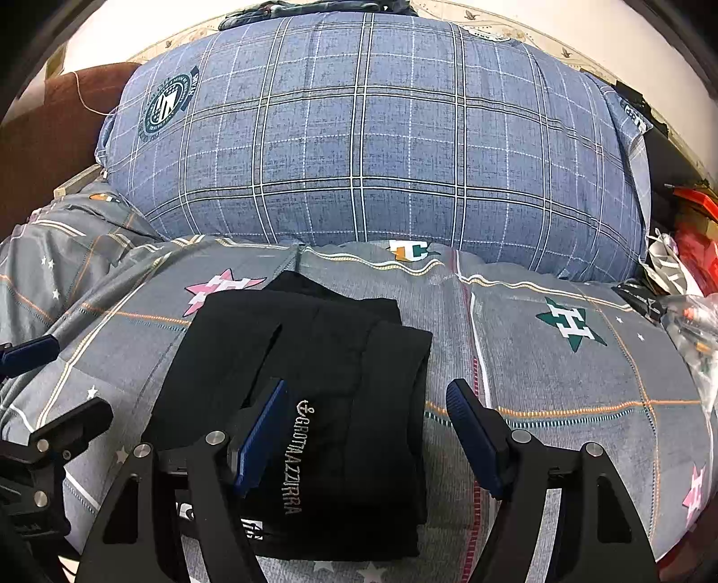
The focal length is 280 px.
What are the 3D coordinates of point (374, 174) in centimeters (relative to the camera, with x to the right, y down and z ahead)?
(1.3, -19.6, 36.9)

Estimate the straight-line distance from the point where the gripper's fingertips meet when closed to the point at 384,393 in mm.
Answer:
31

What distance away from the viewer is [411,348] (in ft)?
0.572

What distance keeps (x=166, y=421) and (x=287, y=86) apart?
0.460m

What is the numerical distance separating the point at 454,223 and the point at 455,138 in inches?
5.28

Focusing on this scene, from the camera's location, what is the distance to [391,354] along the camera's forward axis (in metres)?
0.171

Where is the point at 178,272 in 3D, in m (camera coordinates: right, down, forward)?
(-0.261, -0.051, 0.318)

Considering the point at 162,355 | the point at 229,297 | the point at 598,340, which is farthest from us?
the point at 598,340

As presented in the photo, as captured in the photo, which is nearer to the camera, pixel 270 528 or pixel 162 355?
pixel 270 528

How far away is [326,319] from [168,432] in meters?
0.125

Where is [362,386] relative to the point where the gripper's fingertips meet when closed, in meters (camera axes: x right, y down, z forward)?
(-0.003, 0.008, 0.025)

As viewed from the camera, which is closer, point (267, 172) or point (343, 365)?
point (343, 365)

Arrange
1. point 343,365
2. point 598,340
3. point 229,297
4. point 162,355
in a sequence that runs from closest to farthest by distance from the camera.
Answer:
point 343,365, point 229,297, point 162,355, point 598,340

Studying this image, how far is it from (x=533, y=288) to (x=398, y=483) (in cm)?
32.1

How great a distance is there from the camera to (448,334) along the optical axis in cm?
24.3

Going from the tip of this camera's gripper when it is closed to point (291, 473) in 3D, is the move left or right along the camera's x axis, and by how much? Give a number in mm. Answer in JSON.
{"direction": "left", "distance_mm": 36}

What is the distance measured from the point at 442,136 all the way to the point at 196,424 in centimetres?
44.1

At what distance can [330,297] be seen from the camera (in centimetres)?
25.6

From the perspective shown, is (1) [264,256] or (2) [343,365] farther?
(1) [264,256]

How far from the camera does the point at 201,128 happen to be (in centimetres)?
33.7

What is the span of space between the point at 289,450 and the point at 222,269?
0.283m

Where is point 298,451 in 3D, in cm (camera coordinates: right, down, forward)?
(-3.3, 6.9, 11.8)

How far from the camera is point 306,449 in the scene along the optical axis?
0.121m

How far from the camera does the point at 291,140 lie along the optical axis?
351 mm

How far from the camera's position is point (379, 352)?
170 mm

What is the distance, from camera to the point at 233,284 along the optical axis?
29.7 centimetres

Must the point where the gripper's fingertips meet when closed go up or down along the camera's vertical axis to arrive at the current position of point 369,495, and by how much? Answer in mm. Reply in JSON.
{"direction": "down", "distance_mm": 52}
